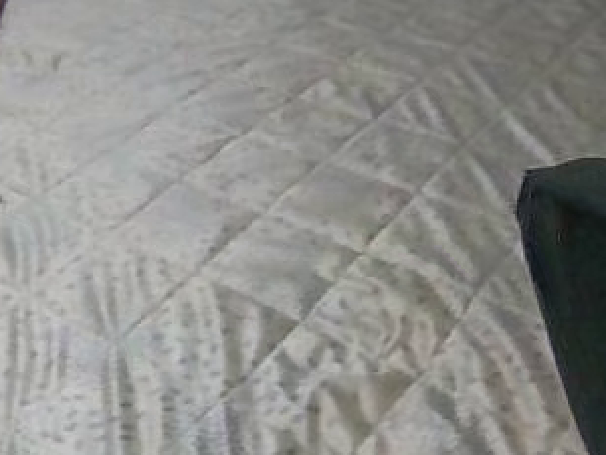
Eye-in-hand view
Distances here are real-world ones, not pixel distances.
point (228, 30) / point (278, 260) distance = 44.1 cm
point (52, 323) / point (424, 301) distance = 28.9 cm
point (410, 337) / point (92, 76) distance = 52.0 cm
distance from camera to point (410, 337) = 62.1 cm
camera range to point (228, 30) = 101.7 cm
nearest to cam (point (424, 301)|point (92, 76)) = Point (424, 301)
point (278, 260) observed depth = 68.3 cm
point (119, 149) camera distance = 81.1 cm
